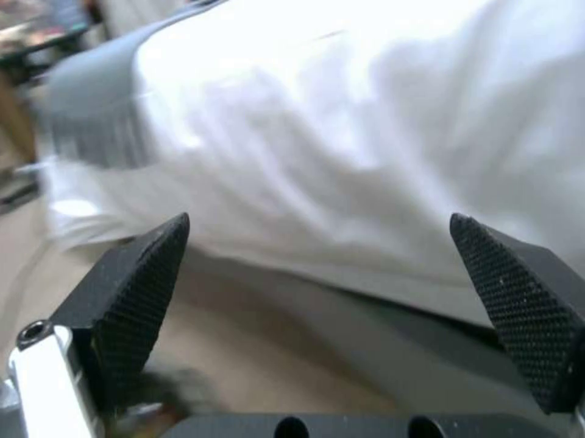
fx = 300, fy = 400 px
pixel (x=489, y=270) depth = 9.8 cm.
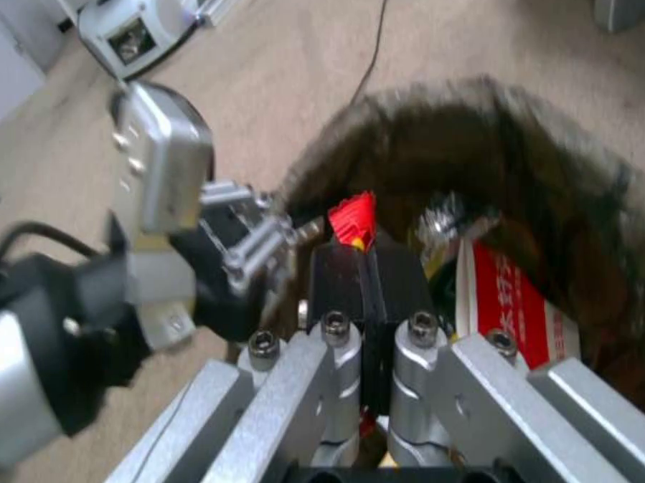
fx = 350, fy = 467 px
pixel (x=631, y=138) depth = 39.7 cm.
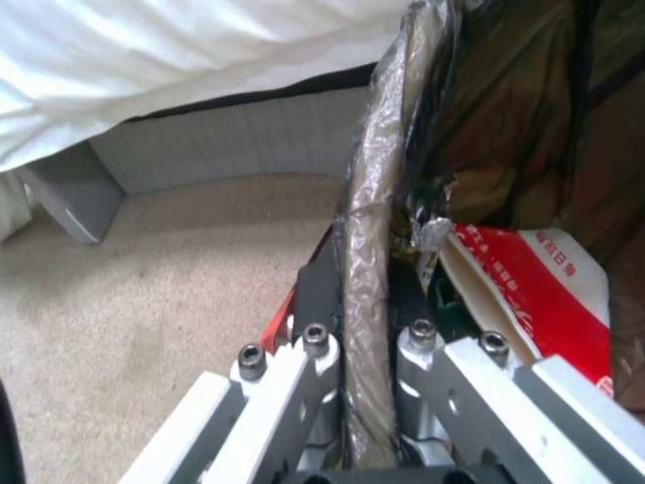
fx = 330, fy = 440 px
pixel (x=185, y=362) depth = 43.4 cm.
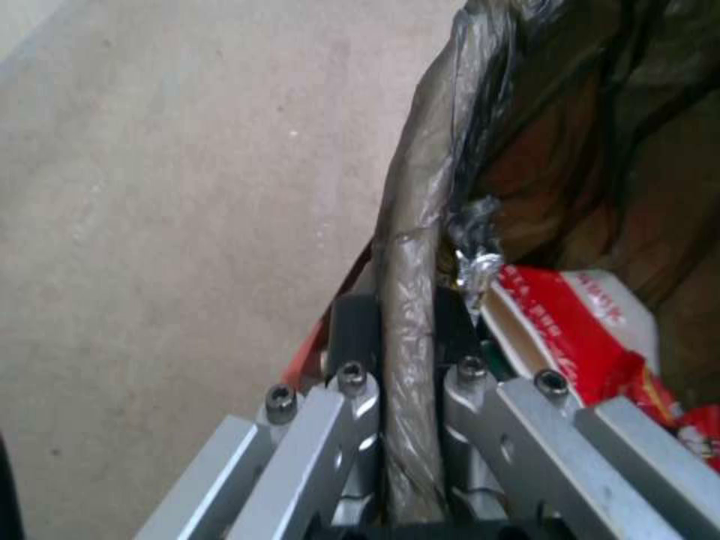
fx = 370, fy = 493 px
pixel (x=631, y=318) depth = 27.3 cm.
